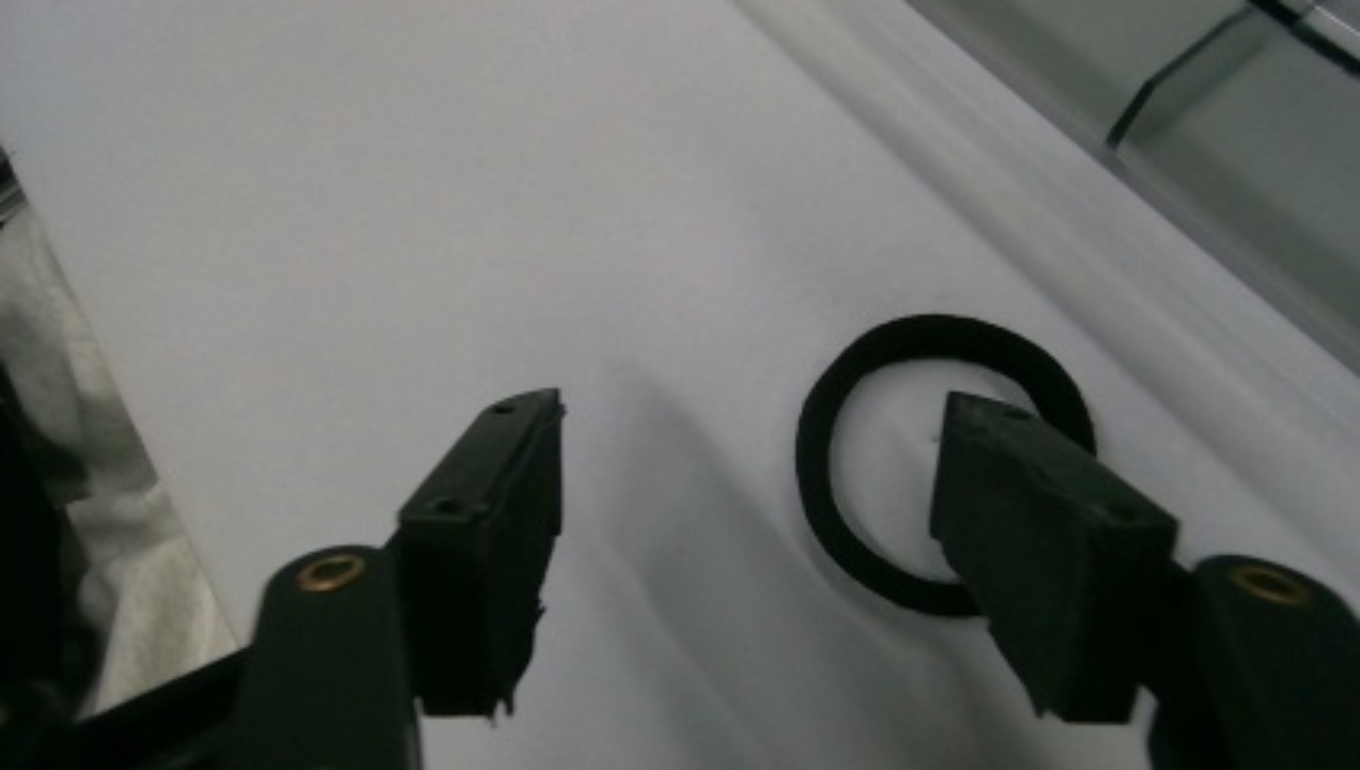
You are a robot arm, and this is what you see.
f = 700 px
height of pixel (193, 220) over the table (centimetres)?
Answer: 0.0 centimetres
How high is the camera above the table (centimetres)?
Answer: 11.9 centimetres
